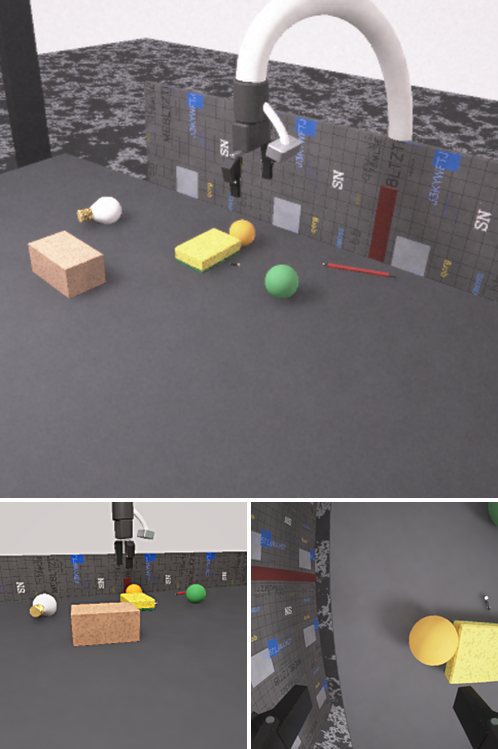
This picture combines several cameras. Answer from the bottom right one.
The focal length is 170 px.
**Question:** What is the distance between the camera and the sponge at <486, 652> (m)? Use a full sentence.
**Answer:** The sponge at <486, 652> appears at a camera distance of 0.16 m.

**Question:** Quick one: the ball at <433, 640> nearer the lens than the bolt at <486, 602>?
**Answer:** yes

**Question:** I'm trying to tell which is farther from the camera, the point at <261, 526> or the point at <393, 549>. Use a full sentence.
**Answer:** Between the point at <261, 526> and the point at <393, 549>, the object deeper in the scene is the point at <261, 526>.

**Question:** Quick one: depth of the point at <470, 517> (m)? Use a full sentence.
**Answer:** The point at <470, 517> has a depth from the camera of 0.15 m.

**Question:** Which sits further from the lens, the point at <383, 563> or the point at <270, 616>? Use a full sentence.
**Answer:** When the point at <270, 616> and the point at <383, 563> are compared by camera distance, the farther is the point at <270, 616>.

**Question:** depth of the point at <486, 522>
Measure in m. Use a full sentence.
**Answer:** The point at <486, 522> appears at a camera distance of 0.15 m.

**Question:** how far apart the sponge at <486, 652> and the bolt at <486, 602>
Measure in m. Use a full sentence.
**Answer:** distance from the sponge at <486, 652> to the bolt at <486, 602> is roughly 0.06 m

